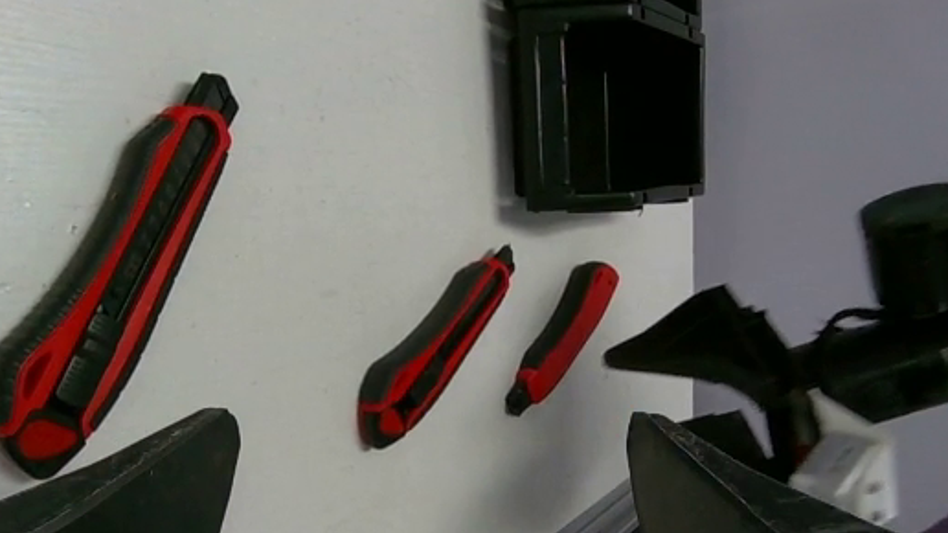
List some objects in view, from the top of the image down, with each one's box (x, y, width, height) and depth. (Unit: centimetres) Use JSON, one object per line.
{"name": "black plastic bin", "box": [511, 4, 193, 207], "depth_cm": 57.9}
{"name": "red black utility knife", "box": [358, 246, 156, 202], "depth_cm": 37.6}
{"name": "red black utility knife", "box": [505, 263, 114, 152], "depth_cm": 53.9}

